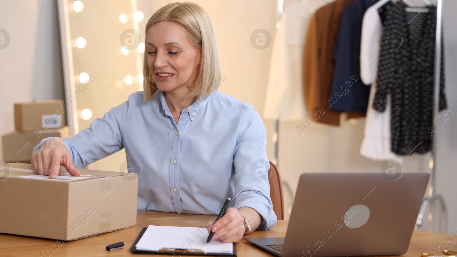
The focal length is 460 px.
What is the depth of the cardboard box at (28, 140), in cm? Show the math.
Opposite edges: (1, 142), (69, 135)
Actual span ≈ 36.4 cm
Span in the image = √((69 - 1)² + (142 - 135)²) = 68 px
Distance = focal length × actual span / span in the image = 460 × 36.4 / 68 = 246.2 cm
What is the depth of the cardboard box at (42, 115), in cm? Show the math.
Opposite edges: (14, 117), (64, 112)
Actual span ≈ 27.7 cm
Span in the image = √((64 - 14)² + (117 - 112)²) = 50 px
Distance = focal length × actual span / span in the image = 460 × 27.7 / 50 = 254.8 cm
